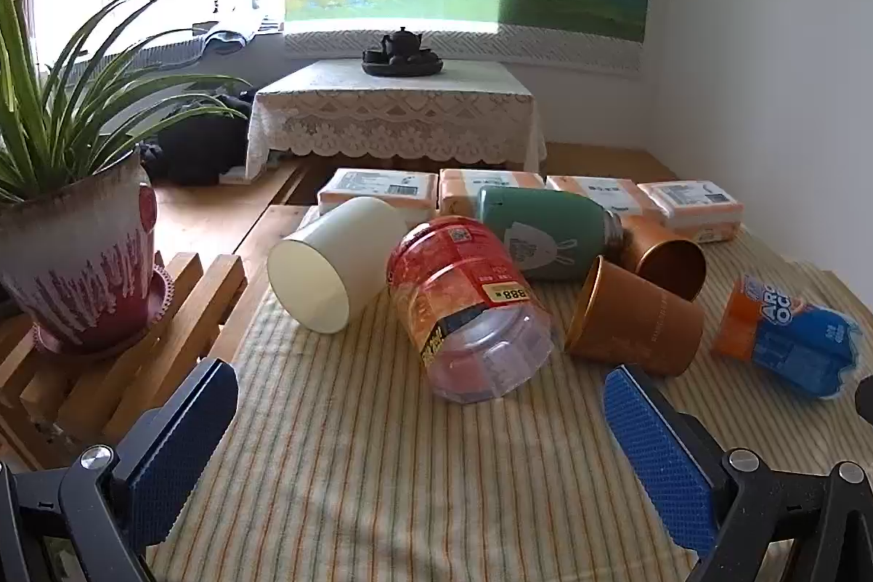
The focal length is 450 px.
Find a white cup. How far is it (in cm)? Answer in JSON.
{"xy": [328, 267], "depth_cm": 28.3}
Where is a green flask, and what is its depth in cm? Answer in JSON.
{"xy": [554, 235], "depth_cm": 34.3}
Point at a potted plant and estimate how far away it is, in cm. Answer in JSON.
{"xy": [62, 202], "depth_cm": 22.1}
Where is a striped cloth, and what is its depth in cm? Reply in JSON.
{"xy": [368, 516], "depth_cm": 19.0}
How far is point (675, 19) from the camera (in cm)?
145.1
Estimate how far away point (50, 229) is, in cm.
21.9
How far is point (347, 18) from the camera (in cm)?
160.6
